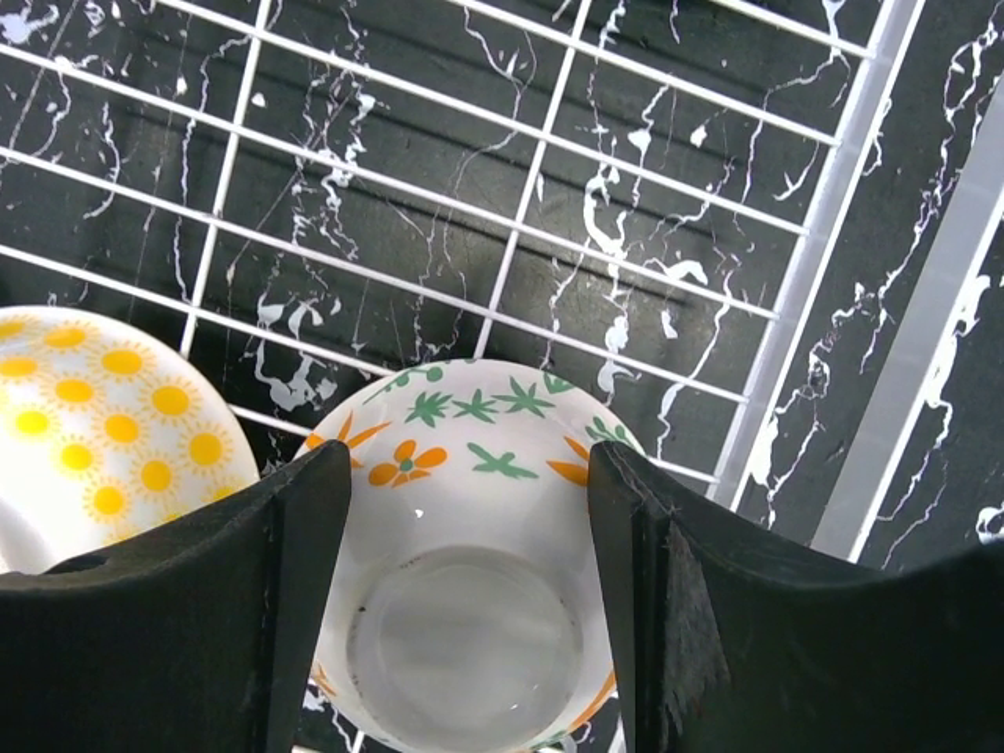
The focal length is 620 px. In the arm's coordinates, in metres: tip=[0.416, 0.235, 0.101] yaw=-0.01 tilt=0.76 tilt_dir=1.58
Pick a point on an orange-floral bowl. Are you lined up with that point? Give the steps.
Orange-floral bowl: at (461, 643)
Where the gripper would land, going straight down: (469, 451)
Gap right in the picture ≈ -0.001 m
Gap up in the picture ≈ -0.037 m
Picture right, in the arm's axes = (cos(yaw), sin(yaw)) = (cos(-0.01), sin(-0.01)) = (1.000, -0.010)
Picture up, in the arm's axes = (-sin(yaw), cos(yaw)) = (0.010, 1.000)
Move = gap right * picture right + gap up * picture up = -0.001 * (1.000, -0.010) + (-0.037) * (0.010, 1.000) = (-0.001, -0.037) m
Goal = tip + move = (0.416, 0.235) + (-0.001, -0.037) = (0.415, 0.198) m
Length of the move = sqrt((-0.001)^2 + (-0.037)^2) = 0.037 m
Lined up (within 0.02 m)? 0.037 >= 0.02, so no
